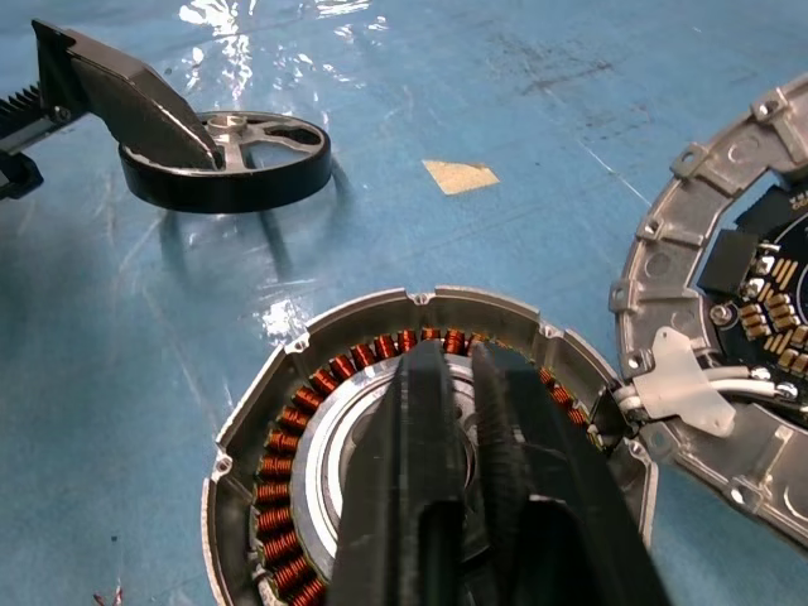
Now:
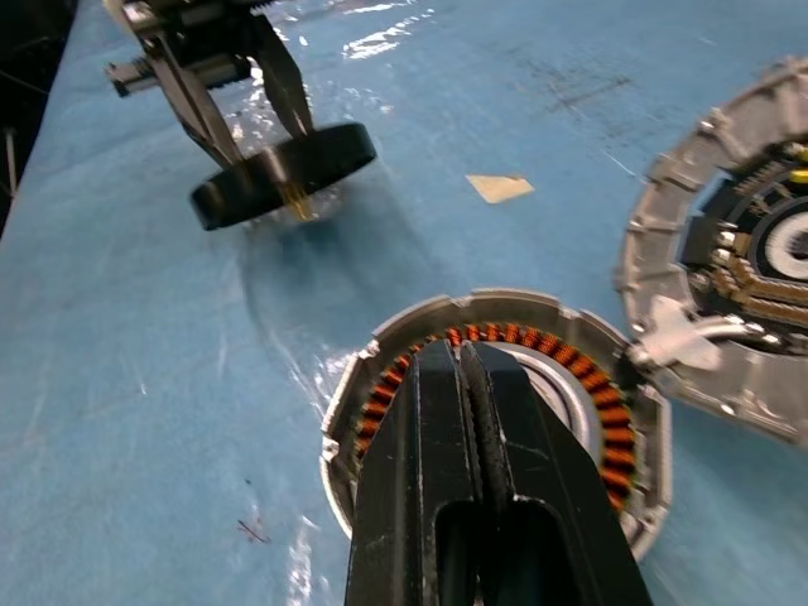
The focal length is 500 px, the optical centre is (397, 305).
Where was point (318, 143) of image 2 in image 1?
moved
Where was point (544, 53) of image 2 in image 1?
[519, 29]
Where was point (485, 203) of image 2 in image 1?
[441, 194]
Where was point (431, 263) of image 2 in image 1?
[373, 262]
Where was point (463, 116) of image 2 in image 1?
[425, 92]
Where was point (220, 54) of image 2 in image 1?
out of view
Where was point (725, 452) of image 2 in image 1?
[713, 522]
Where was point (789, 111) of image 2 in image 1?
out of view
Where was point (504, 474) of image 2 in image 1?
on the gripper
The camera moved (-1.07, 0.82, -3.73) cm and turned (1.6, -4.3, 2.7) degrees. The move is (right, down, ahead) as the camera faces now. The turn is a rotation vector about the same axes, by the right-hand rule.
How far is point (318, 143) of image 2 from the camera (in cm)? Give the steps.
In image 1: it moved, so can't triangulate
Estimated depth ≈ 19.8 cm
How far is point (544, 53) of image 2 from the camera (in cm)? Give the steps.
In image 1: (519, 29)
Lens distortion: small
With the camera's turn undone = (519, 29) rotated by (-1.6, 4.3, -2.7) degrees = (544, 35)
Parallax in y = 35 − 53 = -18 px
Pixels from centre = 35 − 305 = -270 px
Depth = (focal length × move down − pixels from centre × move ahead) ÷ parallax = (500 × 0.82 − (-270) × (-3.73)) ÷ (-18) = (410 − 1007.1) ÷ (-18) = -597.1 ÷ (-18) = 33.2 cm
